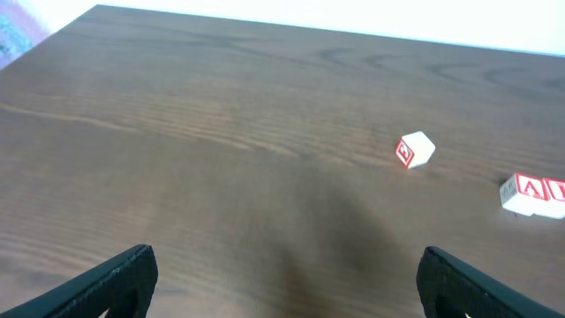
please estimate depth for point <88, 189>
Report lengths in cm.
around 33.2 cm
Say how far point <275, 214> is from point <76, 264>. Report lengths in cm.
around 20.3 cm
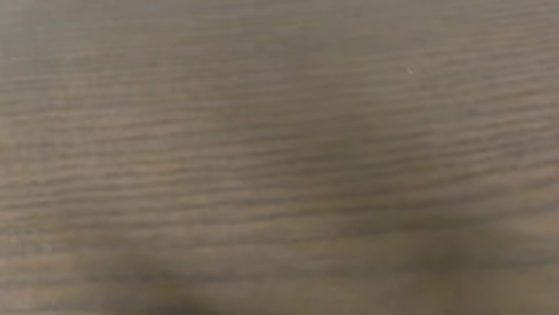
please estimate depth for point <123, 189>
Report lengths in cm.
around 21.6 cm
Say how far point <423, 116> is from point <402, 308>. Report lengths in cm.
around 7.9 cm
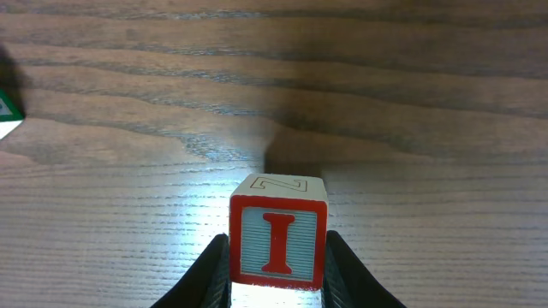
please estimate depth for point <394, 39>
Report lengths in cm.
around 11.1 cm
Say how far point <387, 198> is from point <171, 286>. Report lengths in cm.
around 11.8 cm
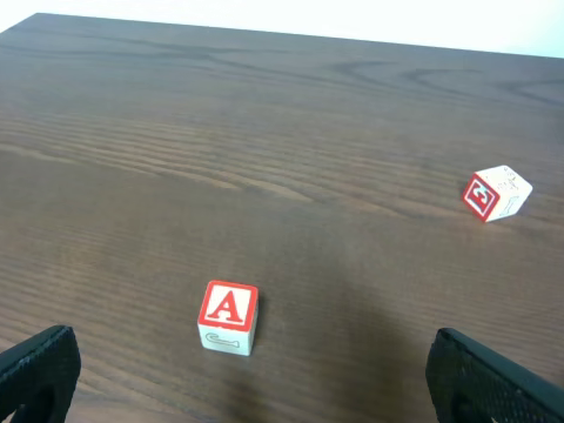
please estimate depth for point <108, 322>
Report lengths in cm.
around 23.6 cm
Say how far point <467, 201> is from point <194, 125>. Report lengths in cm.
around 26.6 cm
